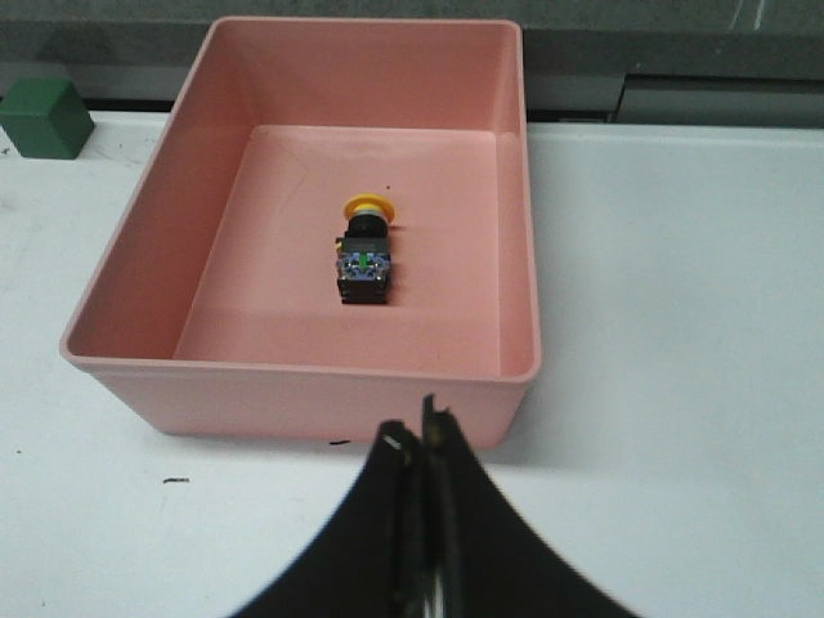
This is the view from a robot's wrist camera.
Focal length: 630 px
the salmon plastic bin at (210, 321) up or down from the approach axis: down
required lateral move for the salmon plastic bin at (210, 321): left
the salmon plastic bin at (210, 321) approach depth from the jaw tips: 31 centimeters
